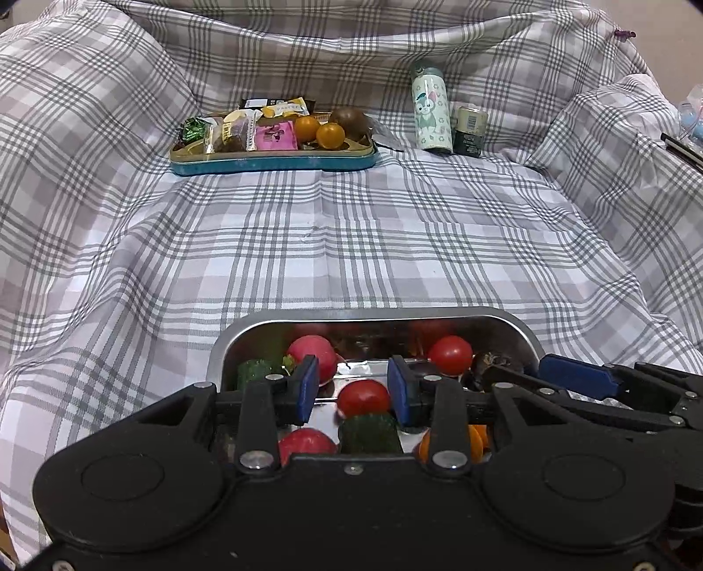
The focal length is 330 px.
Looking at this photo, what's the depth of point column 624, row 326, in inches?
9.3
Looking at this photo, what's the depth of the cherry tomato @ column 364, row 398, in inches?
7.9
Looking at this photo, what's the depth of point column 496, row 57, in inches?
18.3
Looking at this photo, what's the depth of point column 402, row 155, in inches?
19.7
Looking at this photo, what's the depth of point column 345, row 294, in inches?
10.8
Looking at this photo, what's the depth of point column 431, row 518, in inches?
1.8
